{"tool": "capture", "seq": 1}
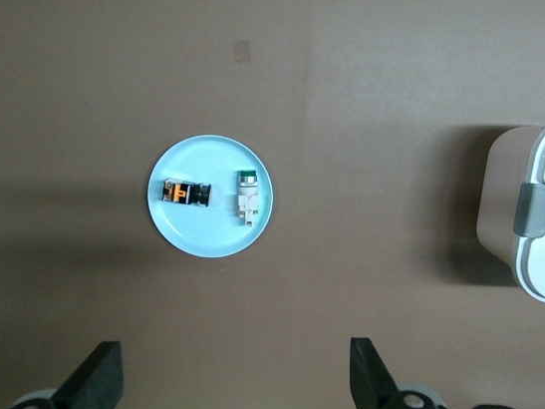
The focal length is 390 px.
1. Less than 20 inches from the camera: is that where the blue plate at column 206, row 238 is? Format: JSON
{"value": false}
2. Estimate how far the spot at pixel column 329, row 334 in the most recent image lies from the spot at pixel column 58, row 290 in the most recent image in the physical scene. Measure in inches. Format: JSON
{"value_in": 17.6}
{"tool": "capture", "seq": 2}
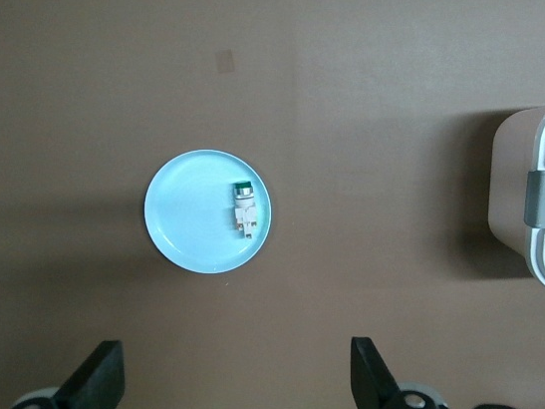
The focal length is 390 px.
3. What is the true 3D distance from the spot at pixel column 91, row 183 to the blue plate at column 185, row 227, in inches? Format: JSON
{"value_in": 6.1}
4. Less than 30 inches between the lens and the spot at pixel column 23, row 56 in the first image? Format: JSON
{"value": true}
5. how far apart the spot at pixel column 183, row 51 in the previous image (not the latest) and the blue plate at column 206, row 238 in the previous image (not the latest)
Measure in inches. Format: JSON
{"value_in": 11.0}
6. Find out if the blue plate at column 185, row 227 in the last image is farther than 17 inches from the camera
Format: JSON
{"value": true}
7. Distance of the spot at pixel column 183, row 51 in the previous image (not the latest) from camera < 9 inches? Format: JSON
{"value": false}
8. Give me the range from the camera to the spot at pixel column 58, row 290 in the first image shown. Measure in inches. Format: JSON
{"value_in": 24.0}
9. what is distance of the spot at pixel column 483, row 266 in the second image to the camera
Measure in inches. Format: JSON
{"value_in": 23.8}
